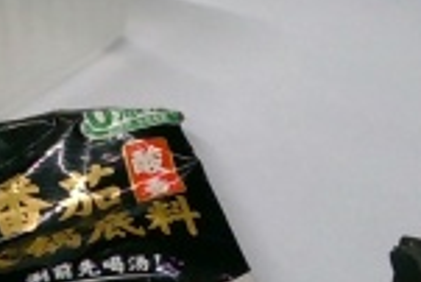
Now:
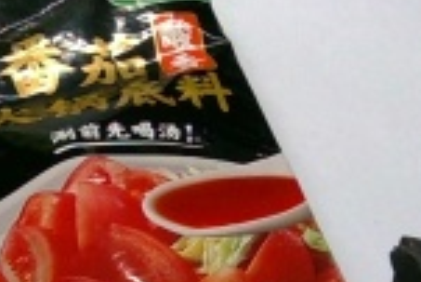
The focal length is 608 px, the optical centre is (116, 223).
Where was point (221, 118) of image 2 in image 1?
[190, 243]
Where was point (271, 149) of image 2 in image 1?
[240, 269]
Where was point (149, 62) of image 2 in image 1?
[123, 191]
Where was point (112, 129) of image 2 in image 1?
[84, 267]
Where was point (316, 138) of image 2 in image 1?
[296, 242]
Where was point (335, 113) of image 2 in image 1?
[314, 214]
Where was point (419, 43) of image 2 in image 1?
[396, 132]
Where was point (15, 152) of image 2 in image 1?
out of view
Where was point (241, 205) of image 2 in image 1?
out of view
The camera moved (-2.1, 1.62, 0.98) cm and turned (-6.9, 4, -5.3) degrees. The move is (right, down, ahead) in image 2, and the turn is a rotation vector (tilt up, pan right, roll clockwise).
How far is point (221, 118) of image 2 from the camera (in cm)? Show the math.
Same point in image 1: (190, 243)
Lens distortion: small
With the camera's turn undone = (190, 243) rotated by (6.9, -4, 5.3) degrees = (149, 175)
Parallax in x = 149 - 221 = -72 px
Pixels from centre = 149 - 116 = 33 px
Depth = (focal length · move right - pixels from centre · move ahead) / parallax = (608 · (-2.1) - 33 · 0.98) / (-72) = (-1276.8 - 32.34) / (-72) = -1309.14 / (-72) = 18.2 cm
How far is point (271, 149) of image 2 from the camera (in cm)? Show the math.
Same point in image 1: (240, 269)
Lens distortion: small
With the camera's turn undone = (240, 269) rotated by (6.9, -4, 5.3) degrees = (195, 205)
Parallax in x = 195 - 271 = -76 px
Pixels from centre = 195 - 116 = 79 px
Depth = (focal length · move right - pixels from centre · move ahead) / parallax = (608 · (-2.1) - 79 · 0.98) / (-76) = (-1276.8 - 77.42) / (-76) = -1354.22 / (-76) = 17.8 cm
